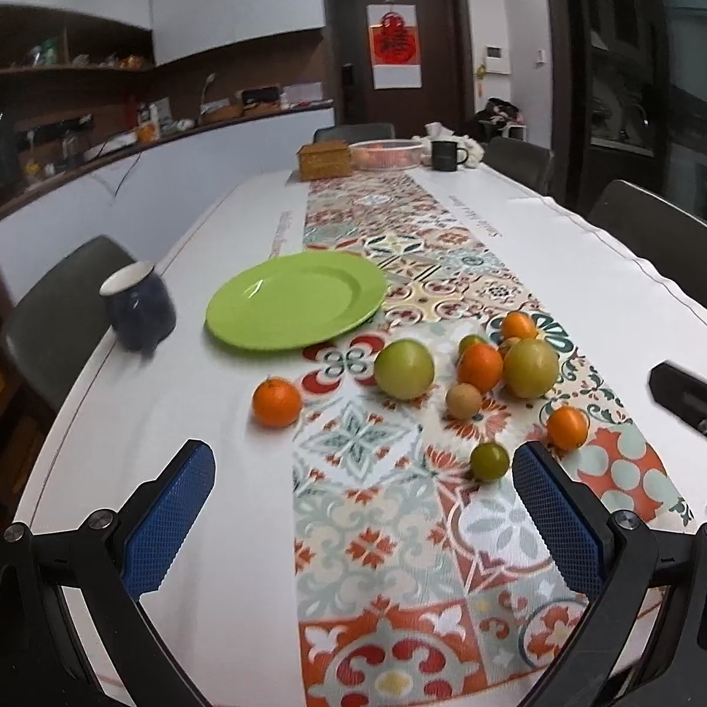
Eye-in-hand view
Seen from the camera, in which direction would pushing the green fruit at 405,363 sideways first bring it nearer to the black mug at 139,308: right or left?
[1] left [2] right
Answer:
1
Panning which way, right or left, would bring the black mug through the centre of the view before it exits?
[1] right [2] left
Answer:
2
